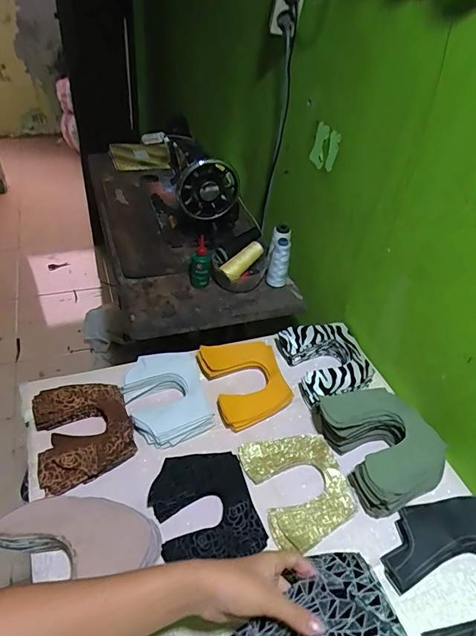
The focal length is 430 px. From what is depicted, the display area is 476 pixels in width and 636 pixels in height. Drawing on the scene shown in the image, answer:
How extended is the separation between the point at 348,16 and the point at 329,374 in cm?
66.1

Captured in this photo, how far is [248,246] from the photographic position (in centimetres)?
97.0

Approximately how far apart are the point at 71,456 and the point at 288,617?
1.186ft

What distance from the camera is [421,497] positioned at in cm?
63.1

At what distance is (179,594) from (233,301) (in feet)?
2.105

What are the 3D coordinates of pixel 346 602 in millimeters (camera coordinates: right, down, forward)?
(103, 270, 408)

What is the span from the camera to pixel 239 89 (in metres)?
1.253

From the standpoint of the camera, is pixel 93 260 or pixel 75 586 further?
pixel 93 260

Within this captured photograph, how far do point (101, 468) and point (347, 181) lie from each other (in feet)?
2.269

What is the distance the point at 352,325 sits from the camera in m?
0.872

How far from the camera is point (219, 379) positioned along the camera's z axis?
0.758 metres

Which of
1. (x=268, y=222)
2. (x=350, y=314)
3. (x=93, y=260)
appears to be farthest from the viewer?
(x=93, y=260)

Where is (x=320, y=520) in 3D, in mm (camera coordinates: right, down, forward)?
(113, 276, 587)

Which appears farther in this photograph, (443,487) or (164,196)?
(164,196)

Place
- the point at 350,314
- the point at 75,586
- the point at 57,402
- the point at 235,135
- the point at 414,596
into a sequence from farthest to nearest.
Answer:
the point at 235,135, the point at 350,314, the point at 57,402, the point at 414,596, the point at 75,586

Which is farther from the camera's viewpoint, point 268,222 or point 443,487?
point 268,222

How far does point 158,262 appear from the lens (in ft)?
3.313

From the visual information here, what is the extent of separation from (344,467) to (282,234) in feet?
1.690

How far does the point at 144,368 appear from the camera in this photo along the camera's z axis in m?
0.724

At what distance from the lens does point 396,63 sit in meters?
0.695

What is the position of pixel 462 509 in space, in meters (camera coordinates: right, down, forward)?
(0.307, 0.260, 0.586)

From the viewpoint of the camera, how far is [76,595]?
35.1 cm

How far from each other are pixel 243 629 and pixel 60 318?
195.0cm
